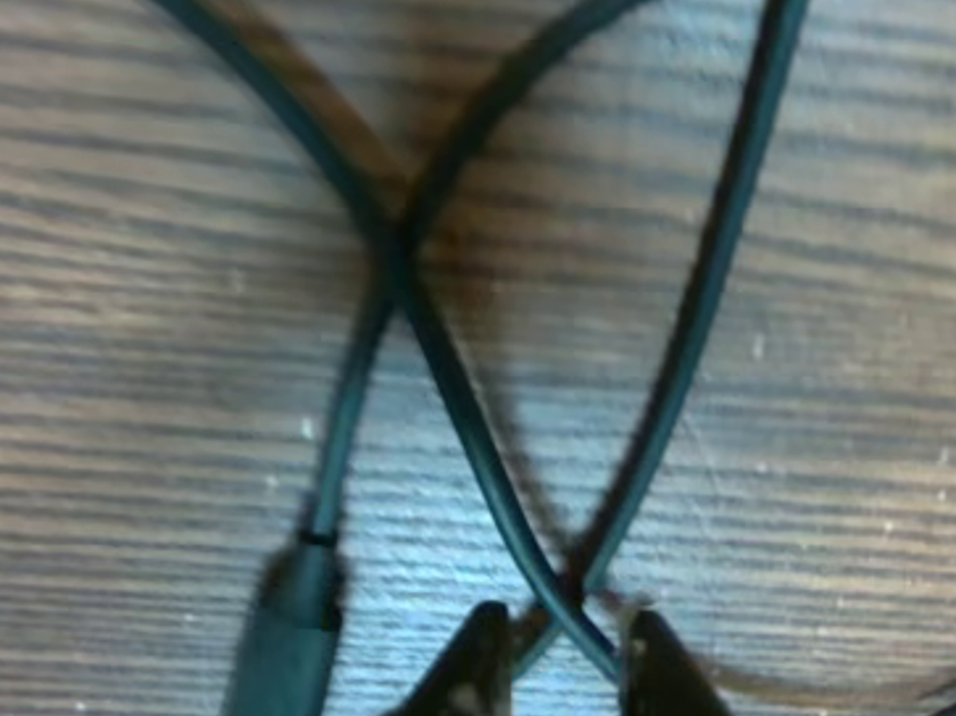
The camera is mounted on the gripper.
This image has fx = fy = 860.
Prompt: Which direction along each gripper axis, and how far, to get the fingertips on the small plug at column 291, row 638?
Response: left by 4.2 cm, down by 2.3 cm, forward by 2.5 cm

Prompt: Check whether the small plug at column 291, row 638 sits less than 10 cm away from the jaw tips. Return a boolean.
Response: true

